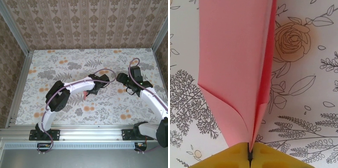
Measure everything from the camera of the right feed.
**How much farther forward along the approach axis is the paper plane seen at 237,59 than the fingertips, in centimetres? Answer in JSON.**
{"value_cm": 5}

